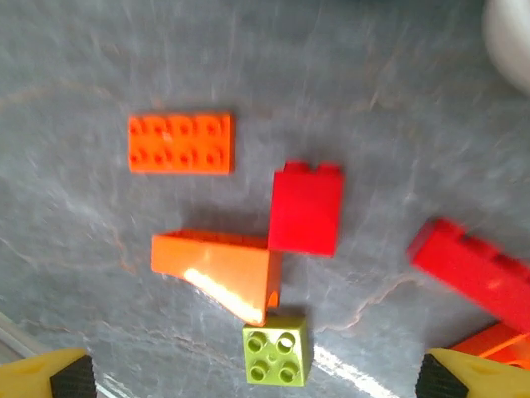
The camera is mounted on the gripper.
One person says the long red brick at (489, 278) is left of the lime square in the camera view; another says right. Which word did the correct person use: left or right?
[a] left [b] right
[b]
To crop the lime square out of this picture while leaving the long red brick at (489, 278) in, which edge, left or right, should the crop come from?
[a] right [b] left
[b]
